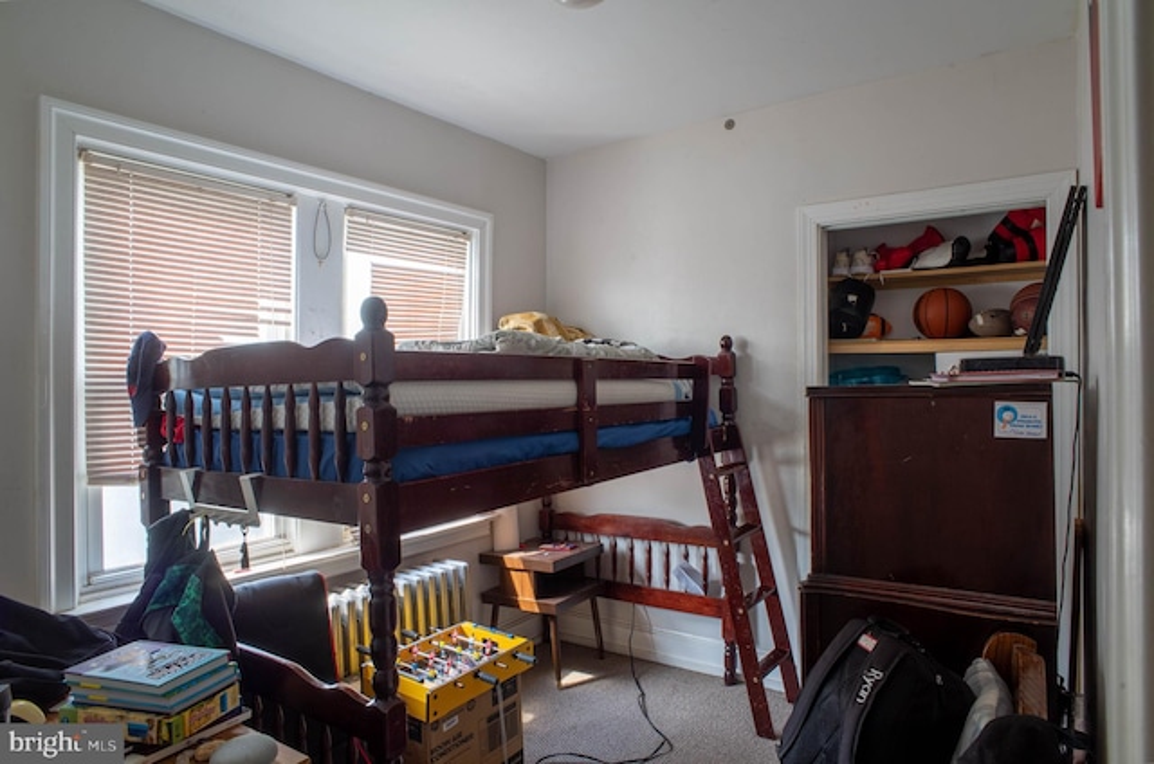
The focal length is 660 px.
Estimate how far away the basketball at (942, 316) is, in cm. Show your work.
Opposite edges: (912, 312), (972, 312)
Real span ≈ 26.9 cm
Span in pixels = 972 - 912 = 60 px
Distance = focal length * real span / span in pixels = 660 * 26.9 / 60 = 295.9 cm
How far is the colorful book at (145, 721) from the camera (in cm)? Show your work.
Opposite edges: (56, 720), (240, 702)
Real span ≈ 37.2 cm
Span in pixels = sqrt((240 - 56)^2 + (720 - 702)^2) = 185 px
Distance = focal length * real span / span in pixels = 660 * 37.2 / 185 = 132.7 cm
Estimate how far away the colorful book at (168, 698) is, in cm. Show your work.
Opposite edges: (70, 703), (238, 681)
Real span ≈ 34.3 cm
Span in pixels = sqrt((238 - 70)^2 + (703 - 681)^2) = 169 px
Distance = focal length * real span / span in pixels = 660 * 34.3 / 169 = 134.0 cm
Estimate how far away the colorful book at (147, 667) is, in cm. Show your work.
Opposite edges: (65, 677), (228, 654)
Real span ≈ 34.9 cm
Span in pixels = sqrt((228 - 65)^2 + (677 - 654)^2) = 165 px
Distance = focal length * real span / span in pixels = 660 * 34.9 / 165 = 139.6 cm
